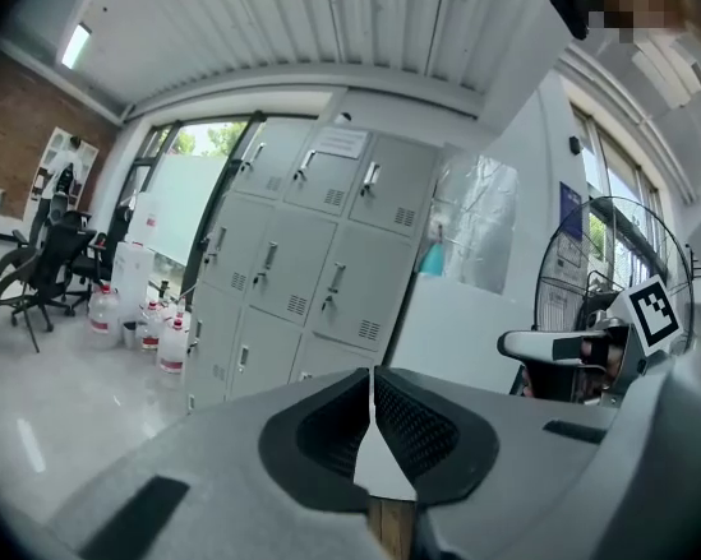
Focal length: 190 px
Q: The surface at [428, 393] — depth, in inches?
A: The surface at [428, 393] sits about 2.9 in away.
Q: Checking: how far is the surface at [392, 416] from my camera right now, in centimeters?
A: 8.7 cm from the camera.
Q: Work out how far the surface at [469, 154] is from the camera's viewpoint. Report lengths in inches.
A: Estimated at 28.9 in.
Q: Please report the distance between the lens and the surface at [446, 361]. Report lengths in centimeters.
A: 60.2 cm from the camera.
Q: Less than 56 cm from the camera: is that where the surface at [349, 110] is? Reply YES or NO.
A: NO
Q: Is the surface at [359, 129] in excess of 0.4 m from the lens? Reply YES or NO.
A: YES
